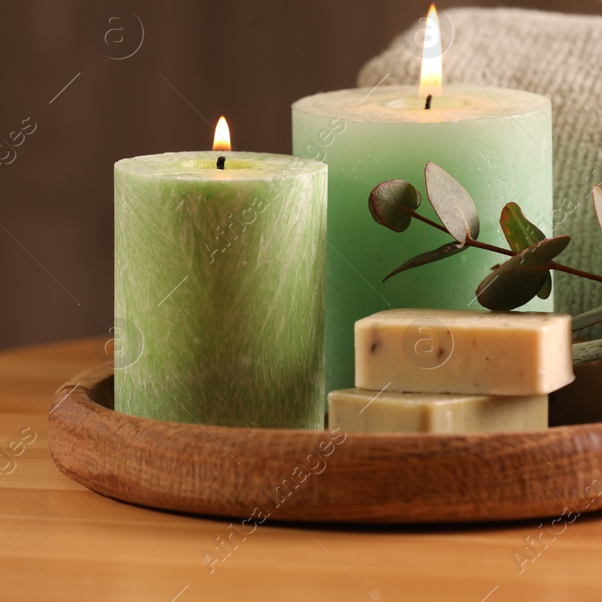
<question>If I drew a straight line from the wooden tray near (386, 463) to the burning green candle near (403, 149), how long would it be (inches)? Round it.</question>
<answer>~5 inches</answer>
<question>How far into the scene is the burning green candle near (403, 149), counting from the camera (inches)? Round it.</question>
<answer>~26 inches</answer>
<question>Point (405, 446) from point (223, 263), distance (inches)? Round it.</question>
<answer>~3 inches</answer>
<question>Distance from point (226, 356) to point (284, 205) (inches)? Round it.</question>
<answer>~2 inches</answer>
<question>How far into the scene is point (226, 356), counting from the camera (inches)? Round it.</question>
<answer>~24 inches</answer>
<question>Estimate the distance between the camera and the wooden tray. Give it in inches. Round it.</question>
<answer>~23 inches</answer>
<question>I'd like the distance from the camera to point (223, 263). Give it in inches. Round it.</question>
<answer>~24 inches</answer>
<question>Could you estimate how far point (405, 446) is from the camera (inches)? Round it.</question>
<answer>~23 inches</answer>
